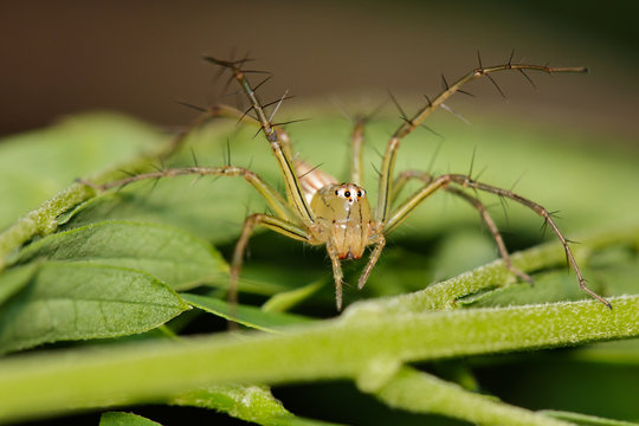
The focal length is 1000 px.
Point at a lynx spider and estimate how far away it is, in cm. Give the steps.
Position in the image: (350, 200)
Edge pixels: (88, 182), (549, 214)
Size in pixels = sqrt((549 - 88)^2 + (214 - 182)^2) = 462 px
Real size: about 2.0 cm
Depth = focal length * real size / size in pixels = 1000 * 2.0 / 462 = 4.3 cm
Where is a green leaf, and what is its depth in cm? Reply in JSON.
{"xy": [135, 252], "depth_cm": 3.5}
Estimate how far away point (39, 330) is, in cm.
3.1
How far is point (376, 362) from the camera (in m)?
0.030
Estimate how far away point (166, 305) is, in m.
0.032
